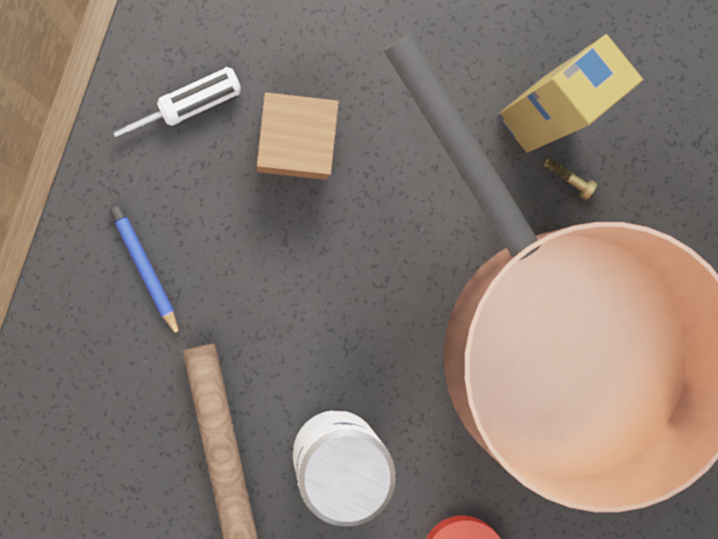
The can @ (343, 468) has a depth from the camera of 0.85 metres.
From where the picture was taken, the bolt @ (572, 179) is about 0.97 metres away.
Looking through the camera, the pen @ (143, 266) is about 0.95 metres away.
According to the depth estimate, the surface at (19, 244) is 1.87 metres from the camera.
